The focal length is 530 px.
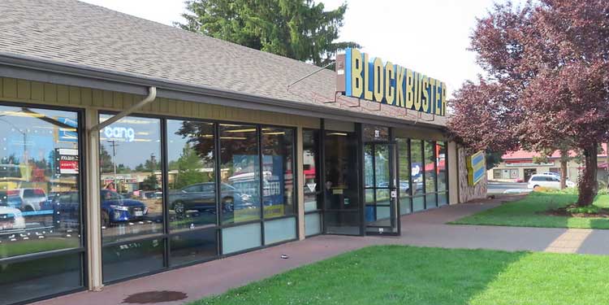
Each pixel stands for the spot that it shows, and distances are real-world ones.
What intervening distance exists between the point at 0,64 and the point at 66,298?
11.0ft

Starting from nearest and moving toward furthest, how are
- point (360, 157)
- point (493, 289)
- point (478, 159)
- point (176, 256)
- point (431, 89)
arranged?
point (493, 289)
point (176, 256)
point (360, 157)
point (431, 89)
point (478, 159)

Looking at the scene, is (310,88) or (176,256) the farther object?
(310,88)

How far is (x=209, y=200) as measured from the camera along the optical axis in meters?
9.75

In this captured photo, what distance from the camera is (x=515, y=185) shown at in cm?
5462

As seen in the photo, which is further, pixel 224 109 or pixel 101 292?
pixel 224 109

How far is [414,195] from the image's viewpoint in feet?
60.1

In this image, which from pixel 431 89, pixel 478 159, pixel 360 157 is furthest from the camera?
pixel 478 159

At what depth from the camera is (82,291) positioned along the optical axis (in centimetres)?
738

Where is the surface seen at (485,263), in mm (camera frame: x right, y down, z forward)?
(2941, 1797, 8547)

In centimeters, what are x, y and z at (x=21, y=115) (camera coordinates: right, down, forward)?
(-371, -49, 688)

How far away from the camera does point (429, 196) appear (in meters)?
19.7

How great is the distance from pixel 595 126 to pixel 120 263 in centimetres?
1270

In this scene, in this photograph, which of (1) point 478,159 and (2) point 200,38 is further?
(1) point 478,159

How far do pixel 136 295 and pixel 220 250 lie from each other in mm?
2792

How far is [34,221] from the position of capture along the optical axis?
22.8 ft

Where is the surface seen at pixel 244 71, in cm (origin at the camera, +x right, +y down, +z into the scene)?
(-138, -184, 1201)

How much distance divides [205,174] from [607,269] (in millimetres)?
6743

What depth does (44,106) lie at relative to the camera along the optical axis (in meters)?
7.09

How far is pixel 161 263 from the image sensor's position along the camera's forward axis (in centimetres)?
871

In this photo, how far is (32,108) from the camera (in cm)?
699

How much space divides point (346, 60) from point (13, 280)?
756 cm

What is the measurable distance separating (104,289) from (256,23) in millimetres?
26155
